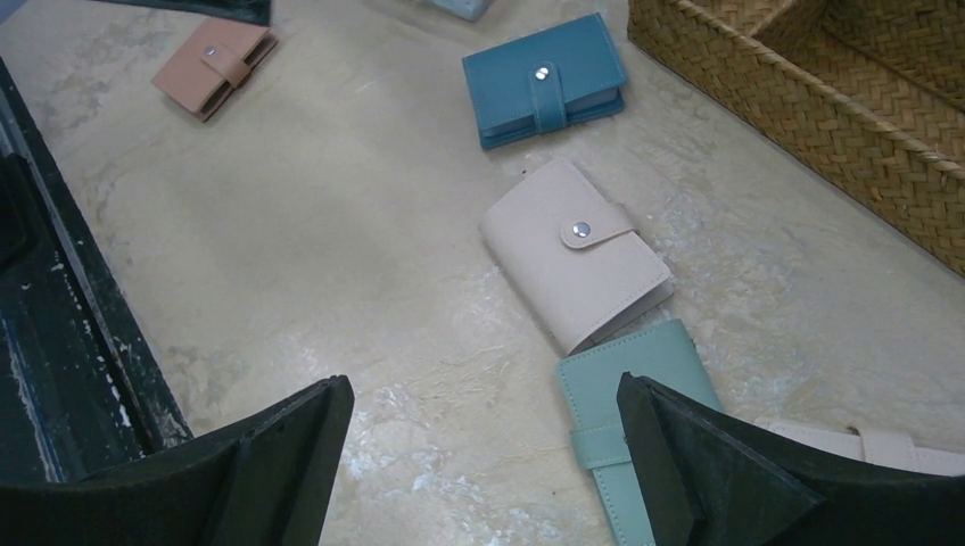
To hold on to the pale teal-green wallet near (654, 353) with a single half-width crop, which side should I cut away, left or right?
Left.
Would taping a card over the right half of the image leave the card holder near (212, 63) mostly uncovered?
Yes.
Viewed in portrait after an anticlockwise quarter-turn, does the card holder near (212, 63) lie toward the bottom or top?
Bottom.
